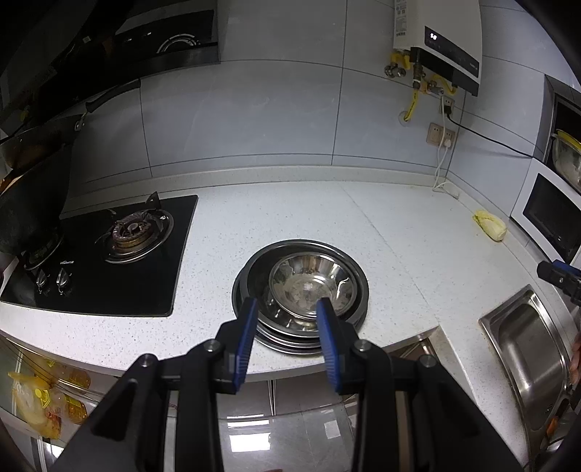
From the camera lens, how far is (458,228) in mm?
552

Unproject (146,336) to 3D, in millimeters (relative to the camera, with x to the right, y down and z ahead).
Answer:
(-212, 138, 265)

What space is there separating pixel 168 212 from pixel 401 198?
70.4 cm

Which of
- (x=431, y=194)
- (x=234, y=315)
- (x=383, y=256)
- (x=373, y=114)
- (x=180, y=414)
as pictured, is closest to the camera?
(x=180, y=414)

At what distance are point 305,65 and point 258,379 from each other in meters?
0.718

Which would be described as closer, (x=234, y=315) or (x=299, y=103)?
(x=234, y=315)

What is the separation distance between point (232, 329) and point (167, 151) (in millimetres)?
654

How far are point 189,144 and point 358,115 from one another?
52.5 centimetres

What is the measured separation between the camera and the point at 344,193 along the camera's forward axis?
648 millimetres

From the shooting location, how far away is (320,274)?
365 millimetres

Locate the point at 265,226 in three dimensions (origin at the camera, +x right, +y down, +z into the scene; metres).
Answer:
(-0.050, -0.038, 0.495)

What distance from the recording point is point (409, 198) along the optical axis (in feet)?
2.202

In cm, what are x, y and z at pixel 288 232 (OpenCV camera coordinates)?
(0.2, -2.5, 48.2)

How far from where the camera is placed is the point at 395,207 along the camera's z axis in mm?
604

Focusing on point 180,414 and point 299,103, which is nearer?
point 180,414

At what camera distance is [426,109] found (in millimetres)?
593

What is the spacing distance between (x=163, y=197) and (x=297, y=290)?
514 mm

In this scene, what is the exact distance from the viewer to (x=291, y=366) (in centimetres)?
25.8

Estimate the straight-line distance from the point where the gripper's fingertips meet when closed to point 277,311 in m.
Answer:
0.162

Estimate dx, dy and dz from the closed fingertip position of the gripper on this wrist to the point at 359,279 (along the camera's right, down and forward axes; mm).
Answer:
(109, 18, 193)

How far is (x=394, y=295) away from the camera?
353 millimetres

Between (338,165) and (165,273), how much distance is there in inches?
23.99

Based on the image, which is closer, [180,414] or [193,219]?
[180,414]

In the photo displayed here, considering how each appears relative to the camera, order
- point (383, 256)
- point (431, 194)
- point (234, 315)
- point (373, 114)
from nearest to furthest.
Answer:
point (234, 315) → point (383, 256) → point (373, 114) → point (431, 194)

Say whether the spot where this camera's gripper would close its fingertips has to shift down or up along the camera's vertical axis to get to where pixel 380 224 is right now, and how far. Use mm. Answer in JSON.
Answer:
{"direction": "up", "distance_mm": 82}

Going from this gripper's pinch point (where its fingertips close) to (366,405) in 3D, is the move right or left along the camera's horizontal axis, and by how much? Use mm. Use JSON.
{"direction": "right", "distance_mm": 23}

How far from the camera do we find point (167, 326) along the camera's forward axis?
285mm
